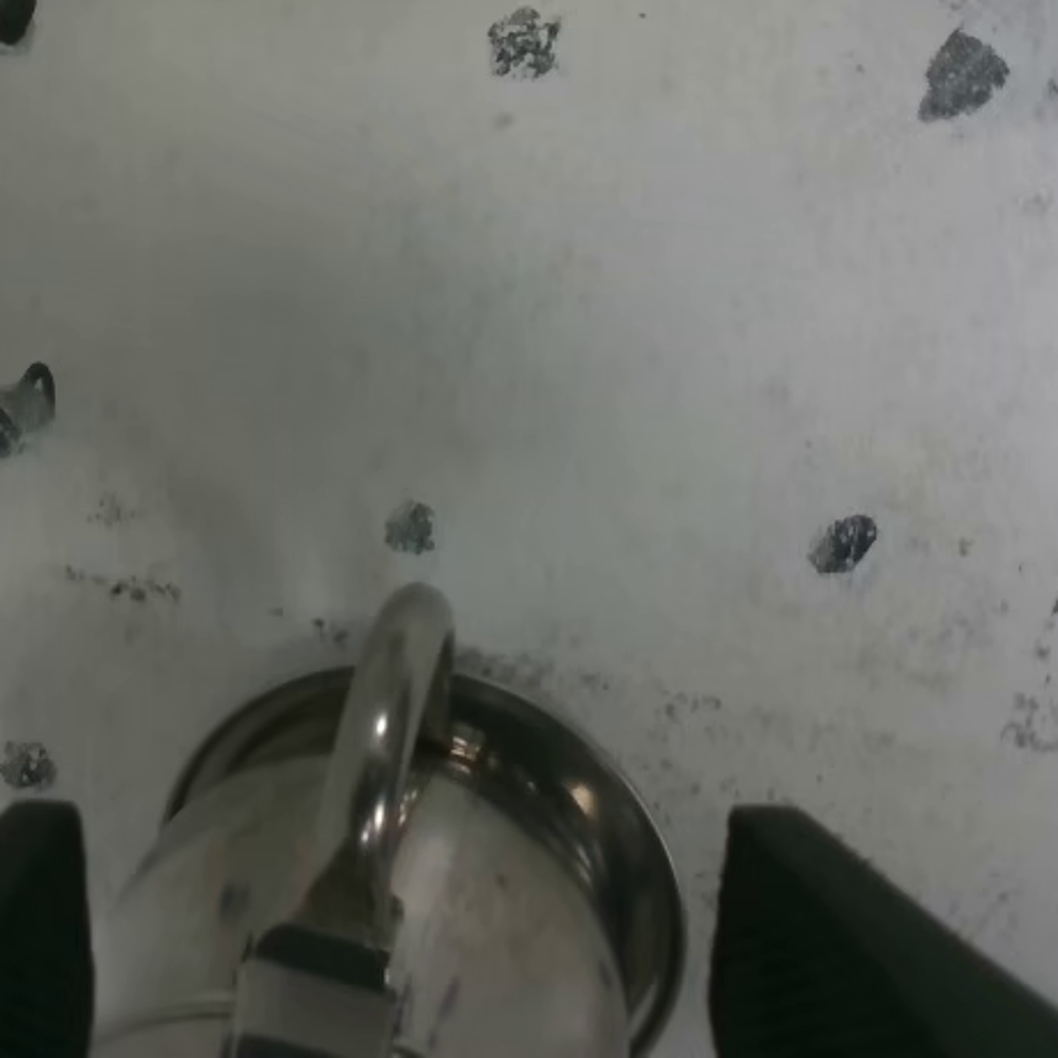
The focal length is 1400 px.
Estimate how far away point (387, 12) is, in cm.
21.1
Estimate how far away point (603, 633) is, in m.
0.233
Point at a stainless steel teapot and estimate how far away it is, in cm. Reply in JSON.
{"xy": [415, 907], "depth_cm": 19.3}
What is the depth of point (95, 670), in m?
0.259
